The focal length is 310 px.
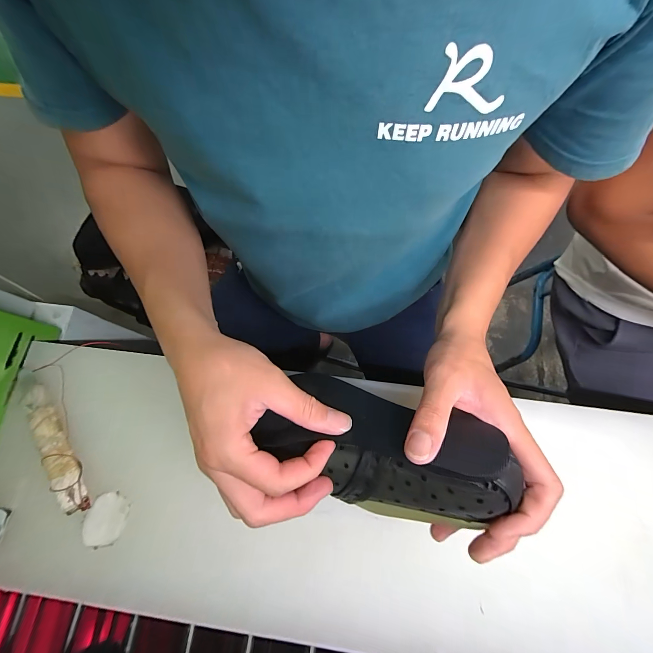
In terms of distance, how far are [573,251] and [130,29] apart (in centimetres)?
65.5

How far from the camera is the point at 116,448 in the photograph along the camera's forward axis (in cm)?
32.9

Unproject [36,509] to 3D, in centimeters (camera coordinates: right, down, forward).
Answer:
(-29.1, 18.4, 30.6)

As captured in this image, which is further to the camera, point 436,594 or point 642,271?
point 642,271

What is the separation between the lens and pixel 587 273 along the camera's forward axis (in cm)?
50.1

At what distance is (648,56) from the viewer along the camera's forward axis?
17.7 centimetres

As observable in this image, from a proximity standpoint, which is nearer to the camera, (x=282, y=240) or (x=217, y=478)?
(x=217, y=478)

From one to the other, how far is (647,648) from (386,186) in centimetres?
44.8

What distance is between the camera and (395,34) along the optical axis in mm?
150

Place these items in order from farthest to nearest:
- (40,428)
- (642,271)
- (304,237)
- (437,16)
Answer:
1. (642,271)
2. (40,428)
3. (304,237)
4. (437,16)

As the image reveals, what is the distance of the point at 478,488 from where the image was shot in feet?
0.65

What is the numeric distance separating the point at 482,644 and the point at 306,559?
17.1cm

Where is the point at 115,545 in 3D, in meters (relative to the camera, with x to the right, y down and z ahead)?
(-0.204, 0.212, 0.295)

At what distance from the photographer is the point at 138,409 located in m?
0.36

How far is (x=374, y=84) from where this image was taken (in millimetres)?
168

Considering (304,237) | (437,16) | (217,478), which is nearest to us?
(437,16)

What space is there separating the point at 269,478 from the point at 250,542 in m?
0.19

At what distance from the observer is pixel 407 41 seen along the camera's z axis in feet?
0.50

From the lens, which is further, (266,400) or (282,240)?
(282,240)

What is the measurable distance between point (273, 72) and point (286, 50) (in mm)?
14

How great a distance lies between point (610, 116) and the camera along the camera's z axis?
21.3 cm

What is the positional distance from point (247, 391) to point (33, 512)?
0.29m

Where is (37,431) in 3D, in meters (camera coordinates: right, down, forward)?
(-0.297, 0.108, 0.314)
